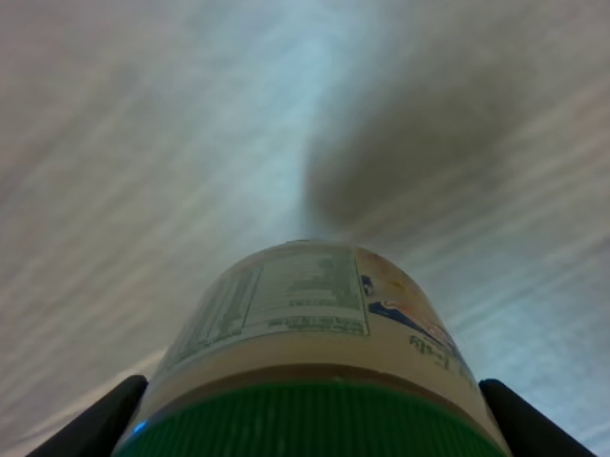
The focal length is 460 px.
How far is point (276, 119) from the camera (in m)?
0.207
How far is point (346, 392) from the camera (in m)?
0.065
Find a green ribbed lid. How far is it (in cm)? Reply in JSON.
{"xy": [292, 435], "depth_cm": 5.9}
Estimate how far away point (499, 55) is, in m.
0.191
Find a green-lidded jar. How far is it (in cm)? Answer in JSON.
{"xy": [314, 394], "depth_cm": 6.4}
